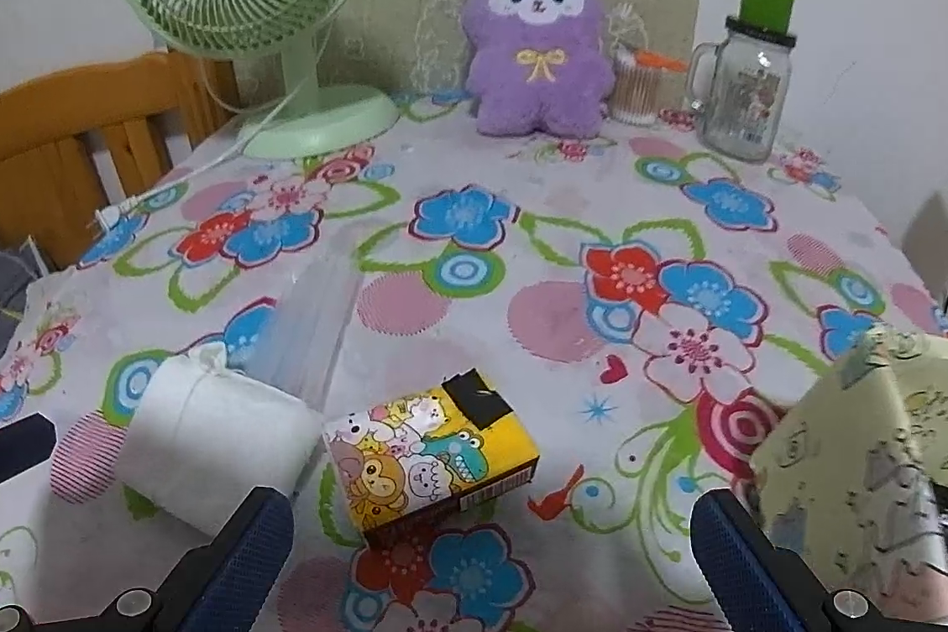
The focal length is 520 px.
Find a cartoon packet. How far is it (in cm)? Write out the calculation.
Position in the image: (426, 456)
Opposite edges: (342, 488), (519, 422)
Apparent size = √((519 - 342)² + (488 - 422)²) = 189 px
Actual size ≈ 7.3 cm
Distance = focal length × actual size / apparent size = 520 × 7.3 / 189 = 20.1 cm
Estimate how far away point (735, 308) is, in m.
0.29
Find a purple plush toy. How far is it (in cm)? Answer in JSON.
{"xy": [534, 13], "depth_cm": 40.6}
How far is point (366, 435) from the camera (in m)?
0.20
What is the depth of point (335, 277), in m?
0.31
